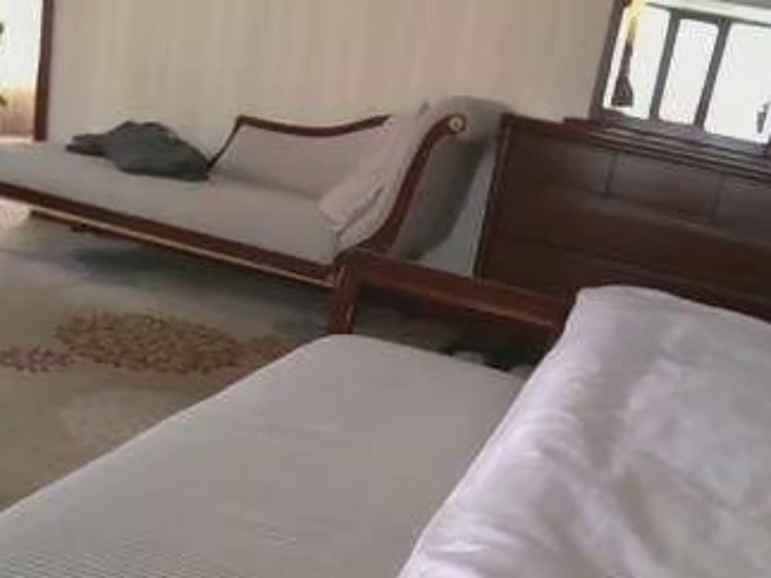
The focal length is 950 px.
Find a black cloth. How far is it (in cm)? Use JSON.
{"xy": [144, 149], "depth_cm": 349.0}
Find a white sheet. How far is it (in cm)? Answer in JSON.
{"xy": [700, 454], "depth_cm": 99.5}
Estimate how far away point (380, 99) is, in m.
3.712
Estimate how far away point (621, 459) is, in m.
0.946
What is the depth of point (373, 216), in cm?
311.7
